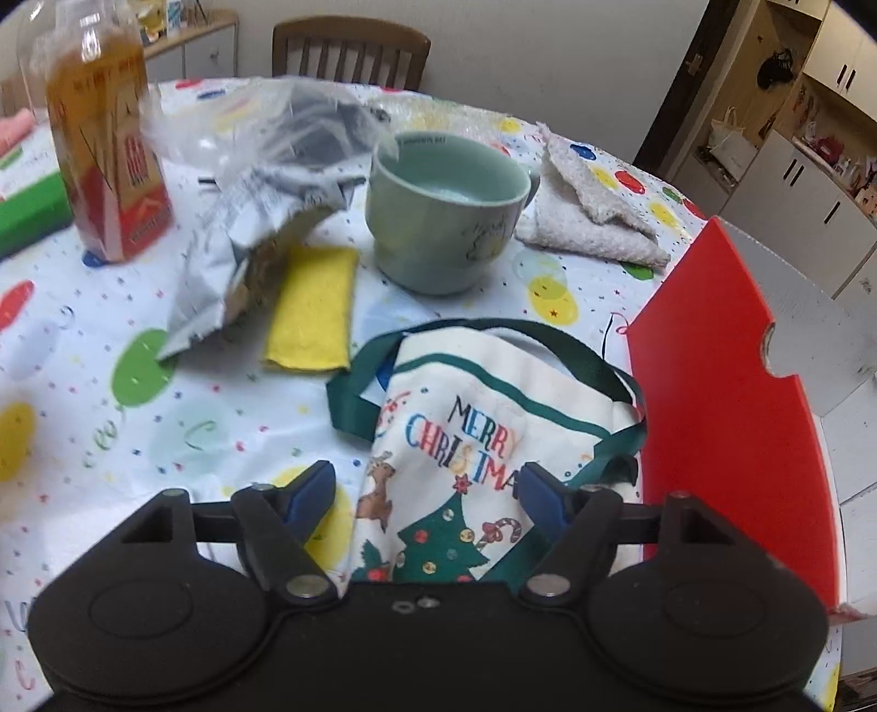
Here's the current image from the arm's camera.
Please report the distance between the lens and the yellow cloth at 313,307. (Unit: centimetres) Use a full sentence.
The yellow cloth at 313,307 is at a depth of 20.1cm.
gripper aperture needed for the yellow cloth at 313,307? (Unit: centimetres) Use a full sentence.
A grasp on the yellow cloth at 313,307 requires a jaw opening of about 4.0cm.
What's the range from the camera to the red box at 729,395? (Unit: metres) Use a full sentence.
Relative to the camera, the red box at 729,395 sits at a depth of 0.147m.
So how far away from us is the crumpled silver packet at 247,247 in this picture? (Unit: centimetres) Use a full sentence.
From where the picture was taken, the crumpled silver packet at 247,247 is about 15.0cm away.
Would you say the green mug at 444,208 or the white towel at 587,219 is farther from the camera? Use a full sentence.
Of the green mug at 444,208 and the white towel at 587,219, the more distant from the viewpoint is the white towel.
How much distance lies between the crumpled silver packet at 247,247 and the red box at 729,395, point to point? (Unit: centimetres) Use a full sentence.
The direct distance between the crumpled silver packet at 247,247 and the red box at 729,395 works out to 21.8cm.
